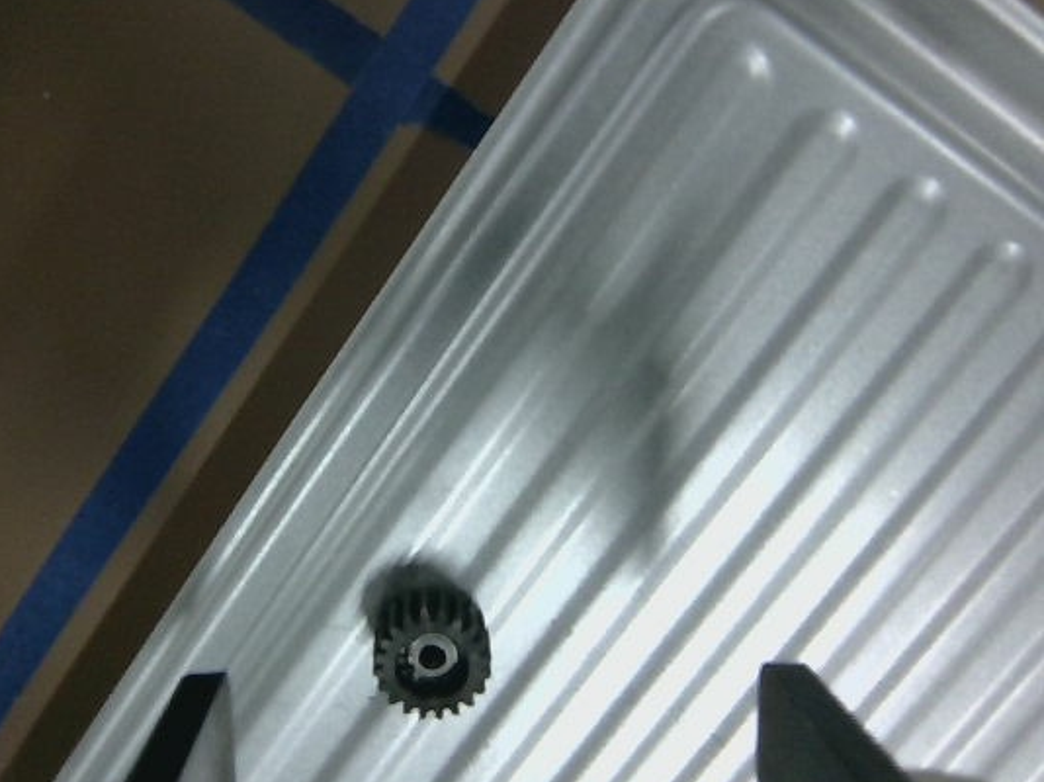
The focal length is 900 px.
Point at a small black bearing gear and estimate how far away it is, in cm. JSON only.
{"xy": [433, 657], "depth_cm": 16.4}
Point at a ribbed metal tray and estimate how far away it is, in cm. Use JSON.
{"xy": [695, 376], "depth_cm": 16.3}
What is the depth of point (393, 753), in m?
0.176
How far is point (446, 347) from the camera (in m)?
0.161
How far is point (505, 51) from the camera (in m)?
0.153
